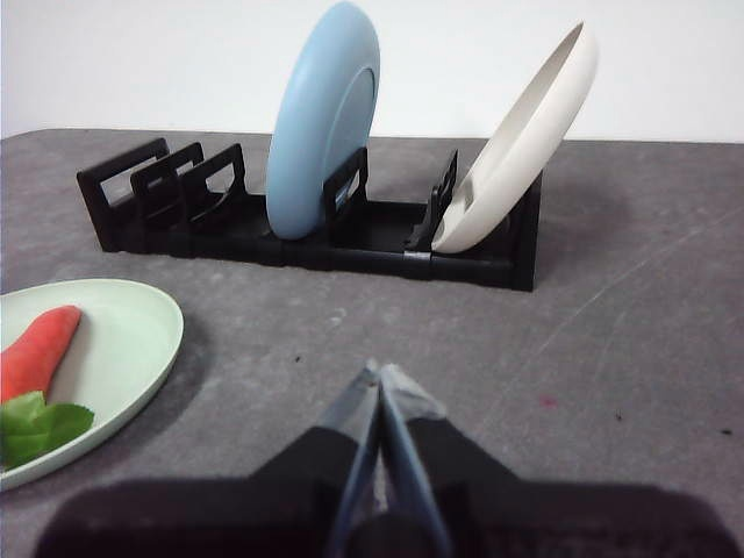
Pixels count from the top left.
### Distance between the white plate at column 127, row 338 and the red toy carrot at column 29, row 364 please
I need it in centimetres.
I'd say 7.2 centimetres.

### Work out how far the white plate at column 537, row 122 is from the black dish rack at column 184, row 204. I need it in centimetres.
32.4 centimetres or so.

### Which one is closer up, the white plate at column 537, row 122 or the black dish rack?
The white plate is nearer the lens.

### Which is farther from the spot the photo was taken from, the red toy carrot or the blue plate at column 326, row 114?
The blue plate sits farther back.

